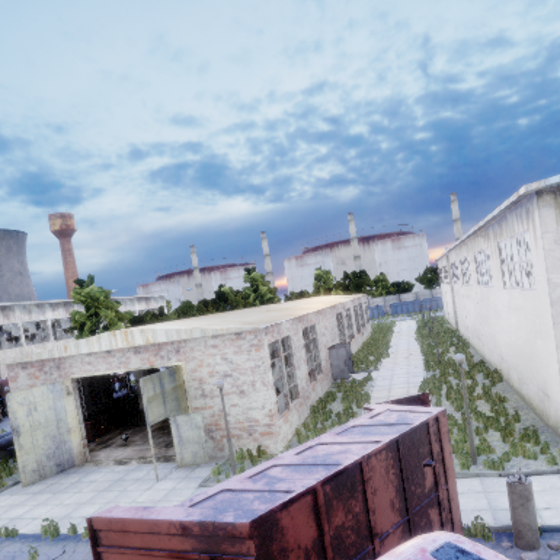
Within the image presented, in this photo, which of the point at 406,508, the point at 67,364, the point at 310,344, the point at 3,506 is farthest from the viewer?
the point at 310,344

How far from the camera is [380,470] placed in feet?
25.7

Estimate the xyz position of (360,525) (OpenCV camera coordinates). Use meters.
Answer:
(1.30, 4.05, 7.26)

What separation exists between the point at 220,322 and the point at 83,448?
834 centimetres

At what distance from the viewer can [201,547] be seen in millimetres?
5983

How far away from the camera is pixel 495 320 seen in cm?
2423

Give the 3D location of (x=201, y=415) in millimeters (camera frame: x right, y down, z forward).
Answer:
(-3051, 5309, 17451)

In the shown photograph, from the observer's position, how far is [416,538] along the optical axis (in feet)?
15.1

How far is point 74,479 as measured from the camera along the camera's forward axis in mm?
18241

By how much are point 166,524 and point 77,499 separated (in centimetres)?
1216

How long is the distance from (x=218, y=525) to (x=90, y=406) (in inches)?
886

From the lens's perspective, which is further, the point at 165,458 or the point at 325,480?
the point at 165,458

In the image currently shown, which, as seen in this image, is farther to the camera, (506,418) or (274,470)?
(506,418)

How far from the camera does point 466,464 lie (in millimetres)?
13673

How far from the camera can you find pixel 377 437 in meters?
8.36

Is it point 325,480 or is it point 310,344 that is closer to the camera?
point 325,480

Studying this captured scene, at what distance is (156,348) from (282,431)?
247 inches

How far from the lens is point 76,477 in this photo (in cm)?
1840

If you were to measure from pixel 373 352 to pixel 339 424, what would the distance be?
20.8m

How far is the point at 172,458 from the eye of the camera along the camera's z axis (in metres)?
18.8

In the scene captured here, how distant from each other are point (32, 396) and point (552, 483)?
61.5ft

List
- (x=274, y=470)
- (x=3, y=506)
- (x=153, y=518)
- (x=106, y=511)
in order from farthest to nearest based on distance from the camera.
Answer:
(x=3, y=506) > (x=274, y=470) > (x=106, y=511) > (x=153, y=518)

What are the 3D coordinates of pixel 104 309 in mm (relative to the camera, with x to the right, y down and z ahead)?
(-13092, 2365, 34199)
